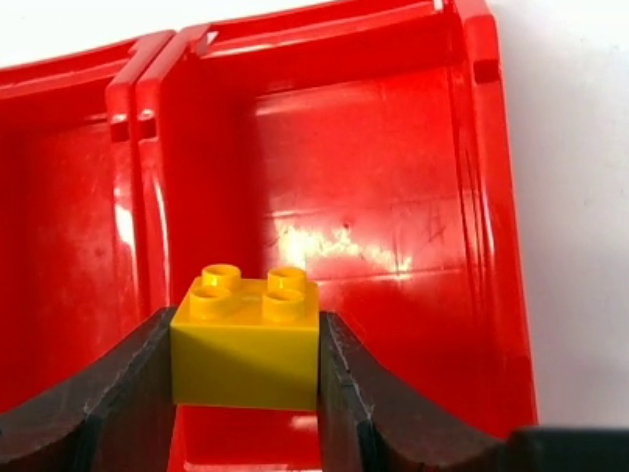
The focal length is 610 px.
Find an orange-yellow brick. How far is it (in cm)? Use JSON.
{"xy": [245, 352], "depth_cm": 12.5}
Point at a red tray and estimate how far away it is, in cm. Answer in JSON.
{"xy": [491, 189], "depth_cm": 17.3}
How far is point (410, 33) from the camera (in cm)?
22.1
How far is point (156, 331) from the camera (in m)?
0.128
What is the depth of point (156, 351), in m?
0.119
